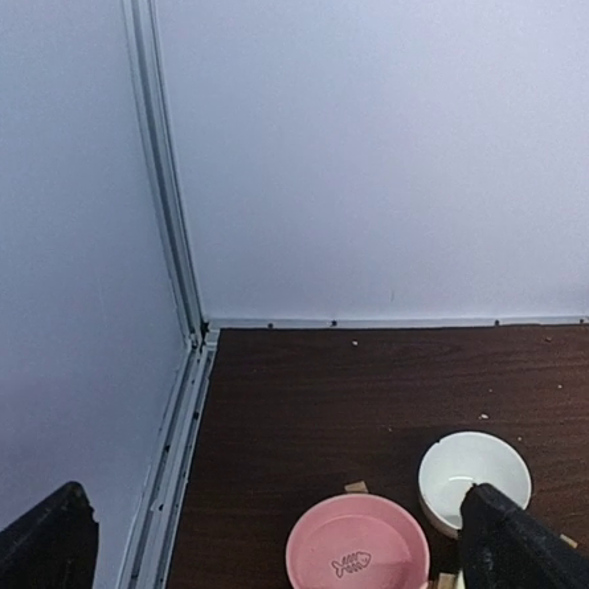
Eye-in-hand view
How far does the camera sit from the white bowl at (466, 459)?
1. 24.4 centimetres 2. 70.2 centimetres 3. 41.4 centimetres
3.
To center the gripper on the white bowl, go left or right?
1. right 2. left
1.
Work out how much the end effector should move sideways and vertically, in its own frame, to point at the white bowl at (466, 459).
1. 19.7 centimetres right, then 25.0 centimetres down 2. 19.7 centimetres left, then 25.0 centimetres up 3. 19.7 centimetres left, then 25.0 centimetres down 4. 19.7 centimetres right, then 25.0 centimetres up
1.
